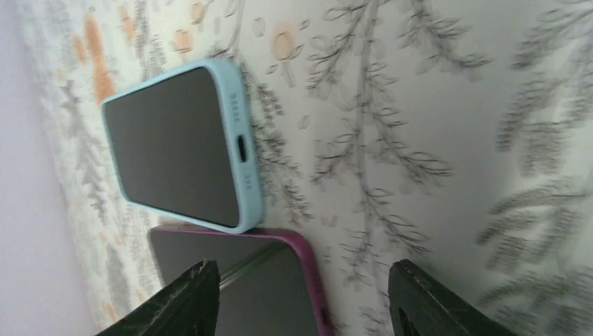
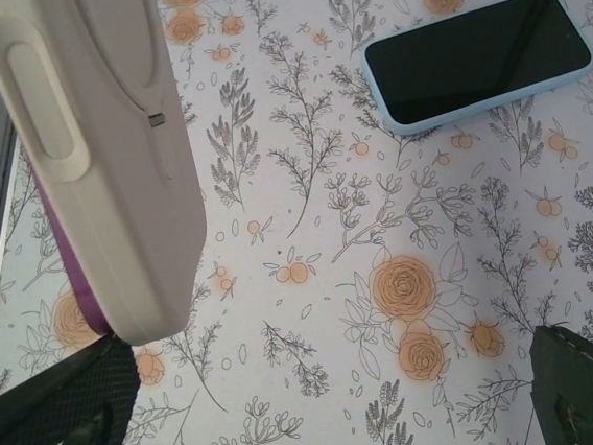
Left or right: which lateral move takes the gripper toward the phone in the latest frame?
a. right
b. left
a
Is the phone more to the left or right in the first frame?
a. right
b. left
b
